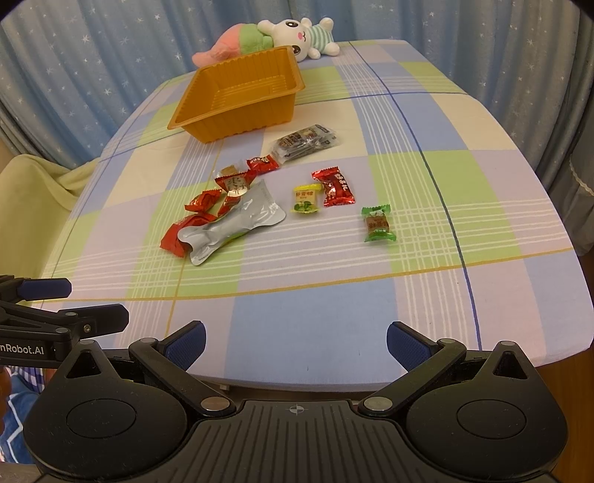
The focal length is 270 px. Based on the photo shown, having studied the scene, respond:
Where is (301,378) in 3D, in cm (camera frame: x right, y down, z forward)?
(0.4, 9.8, 21.1)

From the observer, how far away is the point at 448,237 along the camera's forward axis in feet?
0.816

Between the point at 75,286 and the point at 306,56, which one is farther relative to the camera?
the point at 306,56

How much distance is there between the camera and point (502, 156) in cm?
29.0

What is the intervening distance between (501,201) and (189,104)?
50.0 cm

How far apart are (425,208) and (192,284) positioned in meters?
0.261

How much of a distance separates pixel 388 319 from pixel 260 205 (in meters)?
0.174

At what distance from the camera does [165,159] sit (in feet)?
1.405

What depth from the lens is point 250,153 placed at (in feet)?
1.248

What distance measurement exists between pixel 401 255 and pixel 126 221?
379mm

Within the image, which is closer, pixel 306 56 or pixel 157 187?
pixel 157 187

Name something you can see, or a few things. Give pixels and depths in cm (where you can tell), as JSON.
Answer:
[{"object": "dark clear pack", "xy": [304, 143]}, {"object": "yellow candy", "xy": [306, 198], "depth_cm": 29.4}, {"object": "empty orange tray", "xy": [237, 119], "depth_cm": 37.8}, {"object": "plush rabbit", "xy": [297, 37], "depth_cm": 50.4}, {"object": "pale green chair", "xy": [33, 207]}, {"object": "silver pouch", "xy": [237, 222], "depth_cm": 28.5}]

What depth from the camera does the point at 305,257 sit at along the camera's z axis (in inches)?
10.64

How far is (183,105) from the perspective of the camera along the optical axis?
0.395m

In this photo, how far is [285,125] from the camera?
1.325ft

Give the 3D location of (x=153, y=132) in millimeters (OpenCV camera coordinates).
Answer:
(-310, -269, 503)

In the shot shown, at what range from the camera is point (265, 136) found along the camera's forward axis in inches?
15.59

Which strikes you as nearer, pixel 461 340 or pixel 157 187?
pixel 461 340
